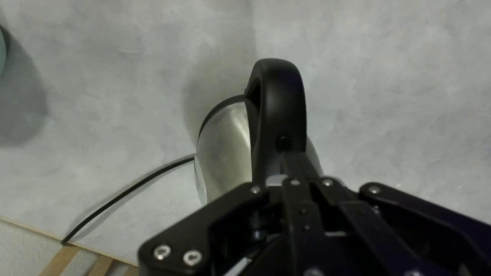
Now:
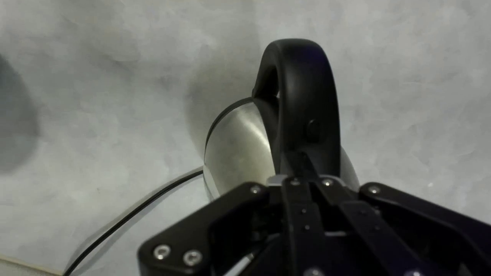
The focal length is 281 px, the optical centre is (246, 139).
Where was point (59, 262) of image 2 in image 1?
[60, 228]
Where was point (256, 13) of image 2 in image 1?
[254, 18]
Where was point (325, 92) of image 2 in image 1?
[298, 112]
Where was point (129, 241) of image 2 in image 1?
[124, 215]
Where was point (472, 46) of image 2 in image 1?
[450, 64]
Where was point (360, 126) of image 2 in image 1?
[340, 129]
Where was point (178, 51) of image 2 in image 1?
[180, 48]
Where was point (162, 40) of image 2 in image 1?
[165, 36]
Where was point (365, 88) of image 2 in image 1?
[348, 95]
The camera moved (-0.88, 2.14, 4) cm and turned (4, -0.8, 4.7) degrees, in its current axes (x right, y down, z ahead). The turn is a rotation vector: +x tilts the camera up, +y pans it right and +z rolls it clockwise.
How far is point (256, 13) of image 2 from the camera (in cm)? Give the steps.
Match in image 1: (254, 18)
Lens distortion: small
Without the rotation = (254, 18) rotated by (-4, 0.8, -4.7) degrees = (249, 40)
Parallax in y = 40 − 13 = 27 px
Pixels from centre = 40 − 139 = -99 px
Depth = (focal length × move down − pixels from centre × move ahead) ÷ parallax = (281 × 2.14 − (-99) × 4) ÷ 27 = (601.34 − (-396)) ÷ 27 = 997.34 ÷ 27 = 36.9 cm
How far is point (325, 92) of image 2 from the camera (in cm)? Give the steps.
Match in image 1: (298, 112)
Lens distortion: small
Without the rotation = (298, 112) rotated by (-4, 0.8, -4.7) degrees = (300, 127)
Parallax in y = 127 − 92 = 35 px
Pixels from centre = 127 − 139 = -12 px
Depth = (focal length × move down − pixels from centre × move ahead) ÷ parallax = (281 × 2.14 − (-12) × 4) ÷ 35 = (601.34 − (-48)) ÷ 35 = 649.34 ÷ 35 = 18.6 cm
